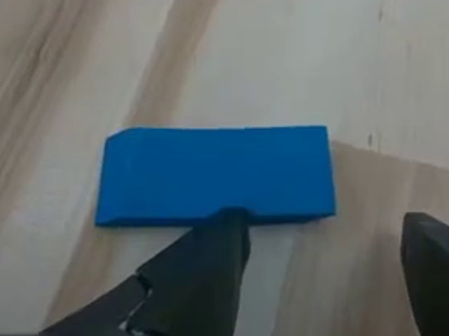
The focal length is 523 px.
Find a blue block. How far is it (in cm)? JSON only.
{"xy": [216, 177], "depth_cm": 9.9}
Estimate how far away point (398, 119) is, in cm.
11.2
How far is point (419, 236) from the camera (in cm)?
9.5
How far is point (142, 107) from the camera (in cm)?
10.8
